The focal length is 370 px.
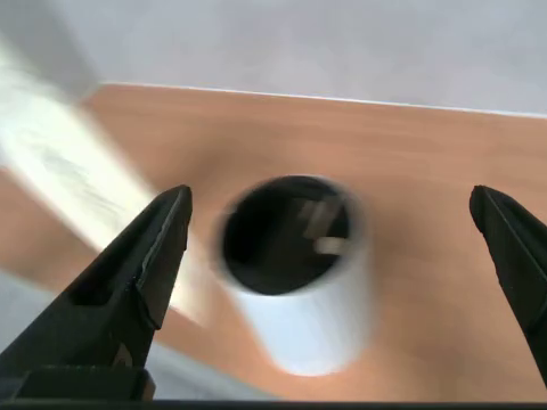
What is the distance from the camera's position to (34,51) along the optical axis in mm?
1024

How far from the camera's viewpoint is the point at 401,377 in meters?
0.42

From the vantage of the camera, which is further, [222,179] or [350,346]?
[222,179]

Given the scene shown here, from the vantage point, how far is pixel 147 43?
3.120ft

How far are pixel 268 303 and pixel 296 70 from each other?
23.78 inches

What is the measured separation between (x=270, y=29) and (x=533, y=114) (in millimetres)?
531

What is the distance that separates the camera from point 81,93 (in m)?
1.14

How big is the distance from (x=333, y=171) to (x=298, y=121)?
0.21 m

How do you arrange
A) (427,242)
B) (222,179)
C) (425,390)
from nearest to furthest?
(425,390)
(427,242)
(222,179)

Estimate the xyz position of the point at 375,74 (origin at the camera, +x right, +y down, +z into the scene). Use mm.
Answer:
(203, -260, 714)

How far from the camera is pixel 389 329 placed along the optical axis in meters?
0.47

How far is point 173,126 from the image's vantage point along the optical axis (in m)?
0.98

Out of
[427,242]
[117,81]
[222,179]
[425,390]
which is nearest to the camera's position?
[425,390]

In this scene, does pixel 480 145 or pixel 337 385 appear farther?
pixel 480 145

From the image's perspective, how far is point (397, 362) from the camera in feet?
1.43

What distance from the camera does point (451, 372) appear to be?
41.0 centimetres

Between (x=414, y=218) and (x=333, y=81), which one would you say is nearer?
(x=414, y=218)

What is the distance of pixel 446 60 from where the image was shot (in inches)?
24.57

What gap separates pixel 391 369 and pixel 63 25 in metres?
1.18

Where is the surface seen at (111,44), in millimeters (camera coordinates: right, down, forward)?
(-435, -432, 1022)

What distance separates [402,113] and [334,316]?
0.53 metres

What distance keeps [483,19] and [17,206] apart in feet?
3.47

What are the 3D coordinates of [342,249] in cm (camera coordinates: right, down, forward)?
(6.6, 4.3, 34.4)
